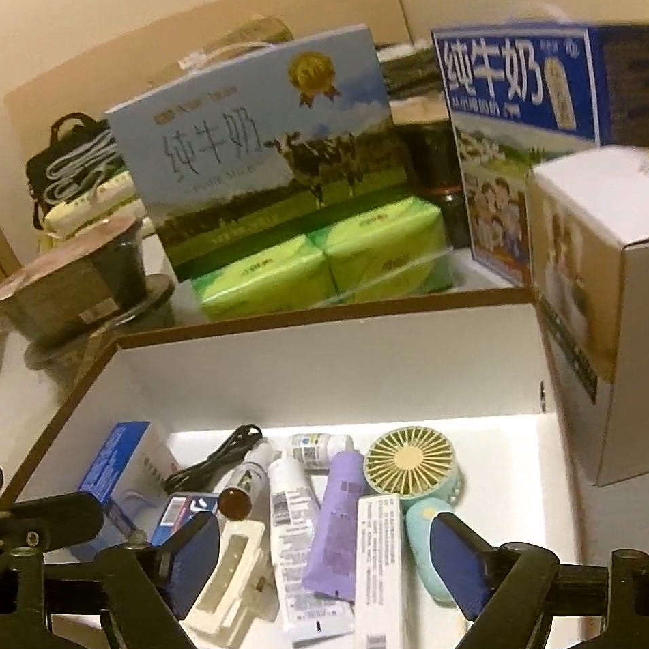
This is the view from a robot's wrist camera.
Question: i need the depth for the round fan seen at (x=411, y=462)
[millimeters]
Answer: 337 millimeters

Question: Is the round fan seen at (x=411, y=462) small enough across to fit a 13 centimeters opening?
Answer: yes

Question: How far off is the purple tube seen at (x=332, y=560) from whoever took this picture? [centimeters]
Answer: 30.9 centimeters

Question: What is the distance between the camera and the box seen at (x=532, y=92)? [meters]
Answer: 0.337 meters

